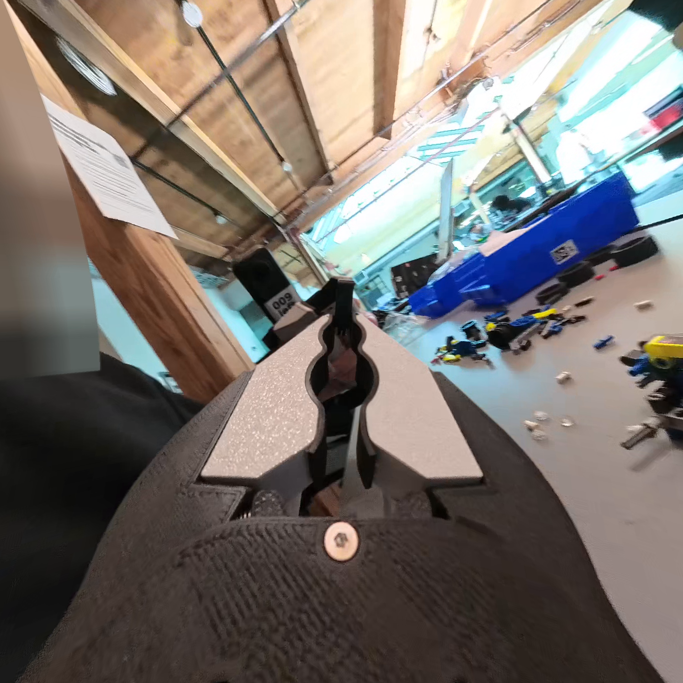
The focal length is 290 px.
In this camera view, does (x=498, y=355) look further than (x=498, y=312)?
No

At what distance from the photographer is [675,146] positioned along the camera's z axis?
1.53 meters

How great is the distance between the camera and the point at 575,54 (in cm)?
473.5

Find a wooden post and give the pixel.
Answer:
(148,295)

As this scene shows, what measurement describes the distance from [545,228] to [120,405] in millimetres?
702

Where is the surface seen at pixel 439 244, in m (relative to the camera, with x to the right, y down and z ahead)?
(0.522, -0.517, 1.527)

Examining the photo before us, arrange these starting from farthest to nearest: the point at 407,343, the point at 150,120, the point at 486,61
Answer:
1. the point at 486,61
2. the point at 150,120
3. the point at 407,343

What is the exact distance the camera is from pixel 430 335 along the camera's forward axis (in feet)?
2.44

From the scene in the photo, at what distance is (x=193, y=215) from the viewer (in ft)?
13.46

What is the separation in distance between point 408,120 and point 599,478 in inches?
234.21

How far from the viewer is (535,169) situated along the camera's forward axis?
377.4 cm

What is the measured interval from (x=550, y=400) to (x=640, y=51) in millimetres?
6778

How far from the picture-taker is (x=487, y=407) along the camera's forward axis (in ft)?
0.92

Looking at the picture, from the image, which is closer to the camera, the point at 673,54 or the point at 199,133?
the point at 199,133

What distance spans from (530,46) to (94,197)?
21.327 feet

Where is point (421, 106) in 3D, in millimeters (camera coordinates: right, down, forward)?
(1294, -3831, 4665)

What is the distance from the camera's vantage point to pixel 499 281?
553mm

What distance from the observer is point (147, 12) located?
201.0 centimetres
